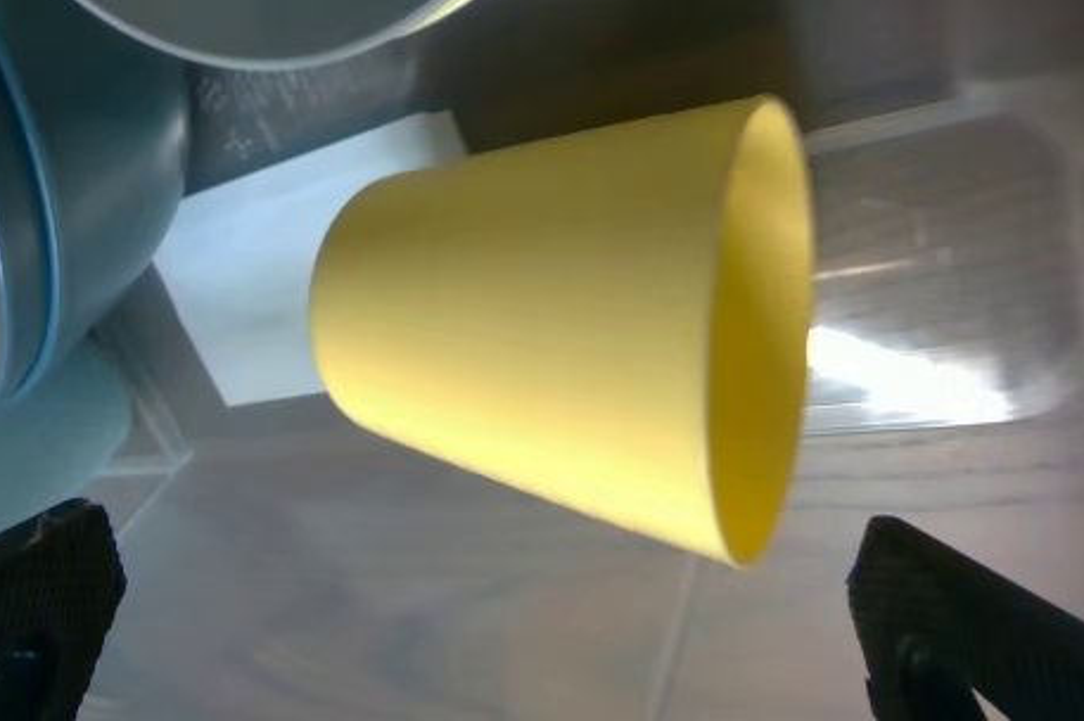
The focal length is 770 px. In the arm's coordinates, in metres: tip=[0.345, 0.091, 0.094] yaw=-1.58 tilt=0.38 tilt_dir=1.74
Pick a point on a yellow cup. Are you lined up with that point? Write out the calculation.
Yellow cup: at (563, 281)
Where the gripper would land: (547, 427)
Error right in the image ≈ 0.000 m
Error up in the image ≈ 0.022 m
Image right, in the arm's axes = (cos(yaw), sin(yaw)) = (cos(-1.58), sin(-1.58)) = (-0.009, -1.000)
Image up, in the arm's axes = (-sin(yaw), cos(yaw)) = (1.000, -0.009)
Move = error right · image right + error up · image up = 0.000 · (-0.009, -1.000) + 0.022 · (1.000, -0.009) = (0.022, 0.000) m
Target = tip + move = (0.345, 0.091) + (0.022, 0.000) = (0.367, 0.091) m
Distance to move = √(0.022² + 0.000²) = 0.022 m
Lined up (within 0.02 m)? 0.022 ≥ 0.02, so no
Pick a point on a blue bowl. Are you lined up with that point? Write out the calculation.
Blue bowl: at (93, 84)
Where the gripper would land: (547, 427)
Error right in the image ≈ -0.098 m
Error up in the image ≈ 0.041 m
Image right, in the arm's axes = (cos(yaw), sin(yaw)) = (cos(-1.58), sin(-1.58)) = (-0.009, -1.000)
Image up, in the arm's axes = (-sin(yaw), cos(yaw)) = (1.000, -0.009)
Move = error right · image right + error up · image up = -0.098 · (-0.009, -1.000) + 0.041 · (1.000, -0.009) = (0.042, 0.098) m
Target = tip + move = (0.345, 0.091) + (0.042, 0.098) = (0.387, 0.189) m
Distance to move = √(0.042² + 0.098²) = 0.107 m
Lined up (within 0.02 m)? 0.107 ≥ 0.02, so no
